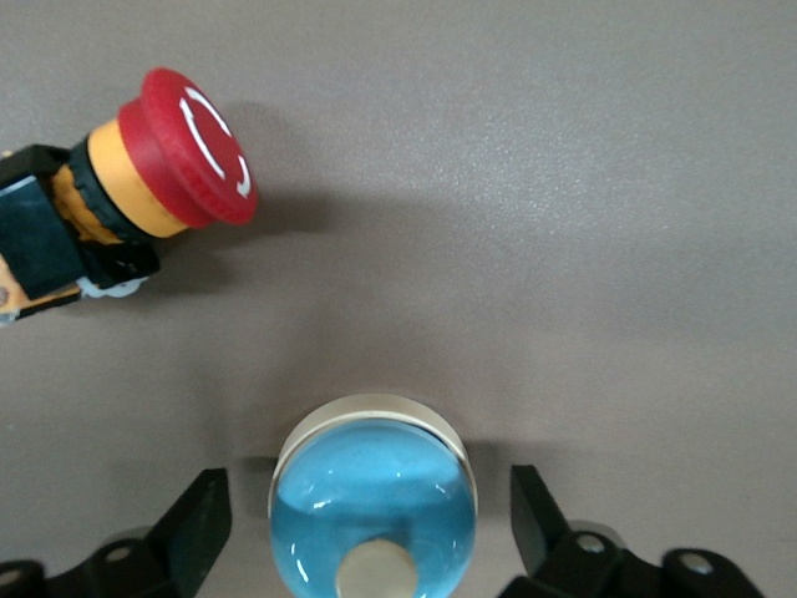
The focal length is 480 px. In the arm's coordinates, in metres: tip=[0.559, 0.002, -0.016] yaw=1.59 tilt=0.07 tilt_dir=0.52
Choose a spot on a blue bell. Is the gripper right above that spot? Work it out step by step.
Blue bell: pixel (372, 498)
Spot straight below the gripper: (369, 476)
Gap right in the image ≈ 0.002 m
Gap up in the image ≈ 0.018 m, after correcting for the viewing angle (in raw pixels, the point is below the landing spot)
Image right, in the arm's axes = (cos(yaw), sin(yaw)) = (cos(1.59), sin(1.59)) = (-0.019, 1.000)
Image up, in the arm's axes = (-sin(yaw), cos(yaw)) = (-1.000, -0.019)
Move = gap right * image right + gap up * image up = 0.002 * (-0.019, 1.000) + 0.018 * (-1.000, -0.019) = (-0.018, 0.002) m
New position = tip + move = (0.559, 0.002) + (-0.018, 0.002) = (0.541, 0.004) m
Distance to move = sqrt((-0.018)^2 + 0.002^2) = 0.018 m
Lined up (within 0.02 m)? 0.018 < 0.02, so yes
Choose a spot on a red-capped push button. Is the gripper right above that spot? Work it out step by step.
Red-capped push button: pixel (131, 198)
Spot straight below the gripper: (369, 476)
Gap right in the image ≈ -0.050 m
Gap up in the image ≈ 0.092 m
Image right, in the arm's axes = (cos(yaw), sin(yaw)) = (cos(1.59), sin(1.59)) = (-0.019, 1.000)
Image up, in the arm's axes = (-sin(yaw), cos(yaw)) = (-1.000, -0.019)
Move = gap right * image right + gap up * image up = -0.050 * (-0.019, 1.000) + 0.092 * (-1.000, -0.019) = (-0.091, -0.052) m
New position = tip + move = (0.559, 0.002) + (-0.091, -0.052) = (0.468, -0.050) m
Distance to move = sqrt((-0.091)^2 + (-0.052)^2) = 0.105 m
Lined up (within 0.02 m)? 0.105 >= 0.02, so no
